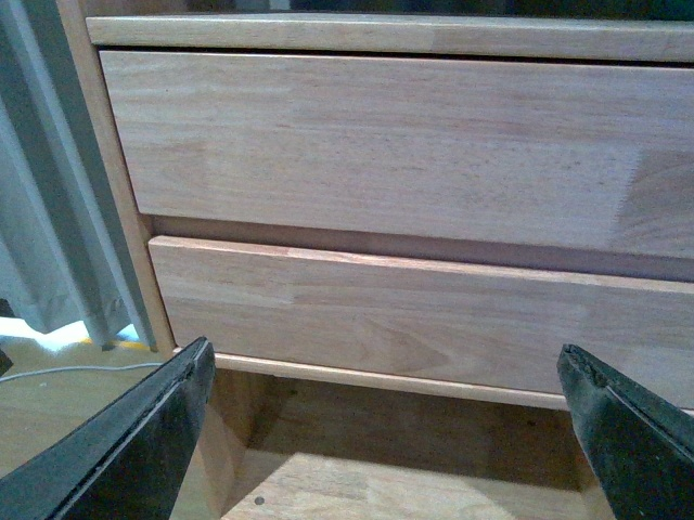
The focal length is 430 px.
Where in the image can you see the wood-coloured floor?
(76,406)

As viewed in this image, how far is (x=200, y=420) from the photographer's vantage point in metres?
0.094

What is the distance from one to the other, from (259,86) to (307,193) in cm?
8.6

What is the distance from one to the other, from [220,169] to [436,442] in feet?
2.098

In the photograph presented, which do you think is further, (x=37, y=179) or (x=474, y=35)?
(x=37, y=179)

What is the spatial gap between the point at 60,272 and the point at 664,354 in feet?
3.779

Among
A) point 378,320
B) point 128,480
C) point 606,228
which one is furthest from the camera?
point 378,320

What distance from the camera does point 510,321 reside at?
15.08 inches

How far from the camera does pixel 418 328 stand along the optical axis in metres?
0.402

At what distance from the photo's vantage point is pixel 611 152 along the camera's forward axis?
0.295 meters

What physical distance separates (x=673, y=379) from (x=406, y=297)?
0.258 m

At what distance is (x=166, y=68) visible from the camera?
312 millimetres

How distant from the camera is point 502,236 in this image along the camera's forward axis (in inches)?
13.49

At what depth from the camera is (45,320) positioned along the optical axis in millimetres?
1067

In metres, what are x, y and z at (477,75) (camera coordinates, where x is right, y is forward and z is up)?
(0.086, 0.283, 0.126)

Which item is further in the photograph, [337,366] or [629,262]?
[337,366]

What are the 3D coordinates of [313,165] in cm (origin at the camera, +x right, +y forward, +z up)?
(-2.5, 33.3, 7.8)

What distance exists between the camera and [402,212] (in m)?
0.344
